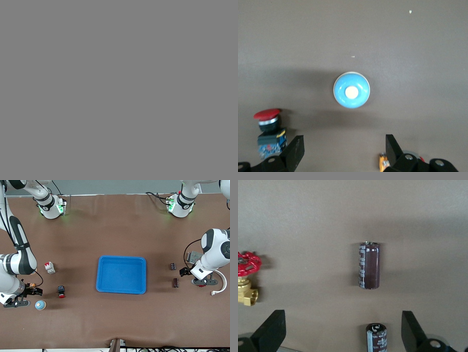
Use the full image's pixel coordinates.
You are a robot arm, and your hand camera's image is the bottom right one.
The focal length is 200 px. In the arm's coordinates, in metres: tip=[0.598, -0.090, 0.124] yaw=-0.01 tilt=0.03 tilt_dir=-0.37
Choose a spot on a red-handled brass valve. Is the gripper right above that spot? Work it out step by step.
Red-handled brass valve: at (239, 283)
Spot straight below the gripper: (347, 279)
Error right in the picture: about -0.145 m
Error up in the picture: about 0.005 m, after correcting for the viewing angle (in raw pixels, the point is below the landing spot)
Picture right, in the arm's axes = (cos(yaw), sin(yaw)) = (cos(-0.01), sin(-0.01)) = (1.000, -0.010)
Picture up, in the arm's axes = (-sin(yaw), cos(yaw)) = (0.010, 1.000)
Move = error right * picture right + error up * picture up = -0.145 * (1.000, -0.010) + 0.005 * (0.010, 1.000) = (-0.145, 0.006) m
Goal = tip + move = (0.598, -0.090) + (-0.145, 0.006) = (0.453, -0.084) m
Distance to move = sqrt((-0.145)^2 + 0.006^2) = 0.145 m
Lined up (within 0.02 m)? 0.145 >= 0.02, so no
